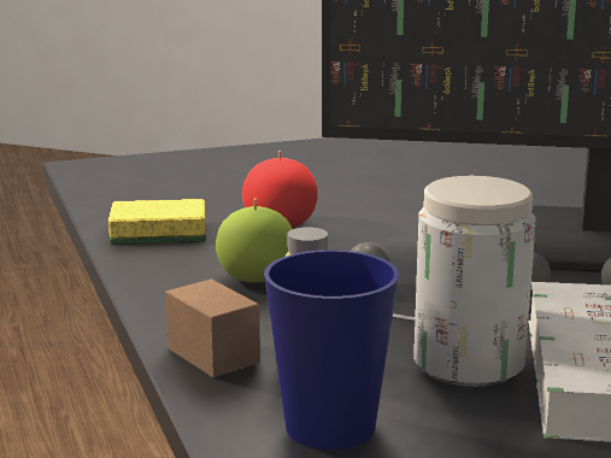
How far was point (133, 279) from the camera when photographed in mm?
1062

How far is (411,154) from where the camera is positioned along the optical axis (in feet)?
4.829

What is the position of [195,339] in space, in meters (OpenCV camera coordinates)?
(-0.084, 0.084, 0.876)

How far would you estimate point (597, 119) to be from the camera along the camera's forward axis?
1.112m

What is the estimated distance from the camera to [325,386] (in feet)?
2.438

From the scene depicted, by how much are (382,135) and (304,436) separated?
17.97 inches

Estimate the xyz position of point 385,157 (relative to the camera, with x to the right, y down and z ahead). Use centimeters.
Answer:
(10.1, -9.1, 146.1)

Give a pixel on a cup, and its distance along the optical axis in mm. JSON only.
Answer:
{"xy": [330, 342], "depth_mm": 729}

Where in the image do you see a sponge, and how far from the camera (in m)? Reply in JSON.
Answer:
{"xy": [157, 222], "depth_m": 1.147}

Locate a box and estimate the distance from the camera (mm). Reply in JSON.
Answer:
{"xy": [212, 327], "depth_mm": 853}

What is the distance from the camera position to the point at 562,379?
0.784 meters

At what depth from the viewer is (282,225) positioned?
3.382 ft

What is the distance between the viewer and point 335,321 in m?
0.722

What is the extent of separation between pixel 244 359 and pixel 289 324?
15.5 cm

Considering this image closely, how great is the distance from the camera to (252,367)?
885 mm

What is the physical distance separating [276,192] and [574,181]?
0.403 metres

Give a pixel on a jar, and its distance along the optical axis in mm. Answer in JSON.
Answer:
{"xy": [474, 280], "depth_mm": 819}
